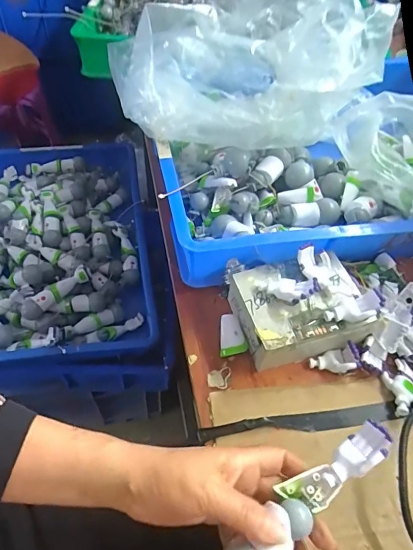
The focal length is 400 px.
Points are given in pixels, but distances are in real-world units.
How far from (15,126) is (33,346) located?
134.3 centimetres

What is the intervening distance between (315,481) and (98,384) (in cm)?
55.5

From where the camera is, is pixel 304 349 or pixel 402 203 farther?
pixel 402 203

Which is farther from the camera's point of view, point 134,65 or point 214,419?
point 134,65

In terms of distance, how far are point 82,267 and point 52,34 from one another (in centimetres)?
90.0

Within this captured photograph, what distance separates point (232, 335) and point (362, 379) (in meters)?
0.141

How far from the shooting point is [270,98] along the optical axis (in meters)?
0.459

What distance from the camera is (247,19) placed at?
1.846ft

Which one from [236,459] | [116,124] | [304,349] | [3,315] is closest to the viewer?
[236,459]

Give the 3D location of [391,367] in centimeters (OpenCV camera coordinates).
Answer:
(19.3, 9.6, 42.3)

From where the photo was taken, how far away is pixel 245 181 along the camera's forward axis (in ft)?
1.687

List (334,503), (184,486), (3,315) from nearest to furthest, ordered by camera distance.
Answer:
(184,486), (334,503), (3,315)

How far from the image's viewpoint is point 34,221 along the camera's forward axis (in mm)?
805

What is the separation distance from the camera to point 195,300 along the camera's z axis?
471 mm

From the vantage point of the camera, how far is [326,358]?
1.359ft

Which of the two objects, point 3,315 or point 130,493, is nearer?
point 130,493

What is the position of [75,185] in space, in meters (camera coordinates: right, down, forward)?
(-0.297, -0.203, 0.883)

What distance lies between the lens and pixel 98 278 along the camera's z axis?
0.793 metres

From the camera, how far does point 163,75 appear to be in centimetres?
50.3

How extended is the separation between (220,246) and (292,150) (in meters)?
0.213

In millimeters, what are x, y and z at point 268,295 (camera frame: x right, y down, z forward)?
(63, 20, 406)

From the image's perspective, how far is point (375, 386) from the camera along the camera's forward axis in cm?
40.9

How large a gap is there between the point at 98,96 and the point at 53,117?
0.303m
